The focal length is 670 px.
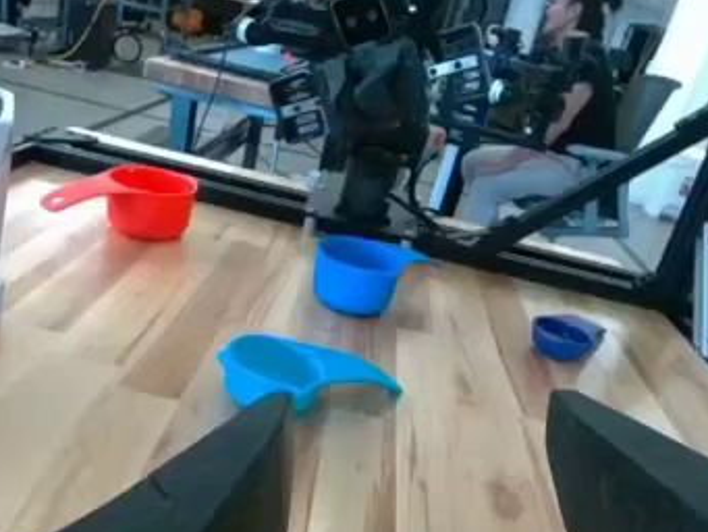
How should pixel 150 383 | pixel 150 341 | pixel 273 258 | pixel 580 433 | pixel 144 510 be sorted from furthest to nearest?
pixel 273 258 → pixel 150 341 → pixel 150 383 → pixel 580 433 → pixel 144 510

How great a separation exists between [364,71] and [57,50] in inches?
187.38

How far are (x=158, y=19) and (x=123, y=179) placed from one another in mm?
4424

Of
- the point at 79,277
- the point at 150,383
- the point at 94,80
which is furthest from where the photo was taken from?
the point at 94,80

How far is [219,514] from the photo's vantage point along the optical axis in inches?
2.62

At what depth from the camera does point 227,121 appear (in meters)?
2.529

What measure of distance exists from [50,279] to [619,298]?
0.599m

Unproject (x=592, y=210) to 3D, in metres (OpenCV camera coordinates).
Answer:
(0.281, -0.064, 0.790)

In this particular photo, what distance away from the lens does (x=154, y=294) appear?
522 mm

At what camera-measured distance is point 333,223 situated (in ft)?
2.450

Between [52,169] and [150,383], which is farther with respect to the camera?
[52,169]

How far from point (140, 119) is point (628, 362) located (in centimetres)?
371.2

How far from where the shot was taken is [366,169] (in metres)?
0.737

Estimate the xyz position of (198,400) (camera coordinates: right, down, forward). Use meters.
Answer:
(-0.094, 0.081, 0.404)

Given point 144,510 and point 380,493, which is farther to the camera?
point 380,493

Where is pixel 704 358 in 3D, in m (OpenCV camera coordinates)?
(0.352, 0.093, 0.660)

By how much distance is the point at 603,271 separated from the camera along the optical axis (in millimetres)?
800

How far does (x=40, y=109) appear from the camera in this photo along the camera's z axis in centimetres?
360.8

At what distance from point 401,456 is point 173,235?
1.105 ft

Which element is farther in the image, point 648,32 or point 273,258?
point 648,32

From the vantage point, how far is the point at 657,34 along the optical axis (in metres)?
3.947

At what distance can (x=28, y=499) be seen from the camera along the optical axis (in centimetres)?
30.2

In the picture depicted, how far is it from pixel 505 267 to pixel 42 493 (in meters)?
0.569
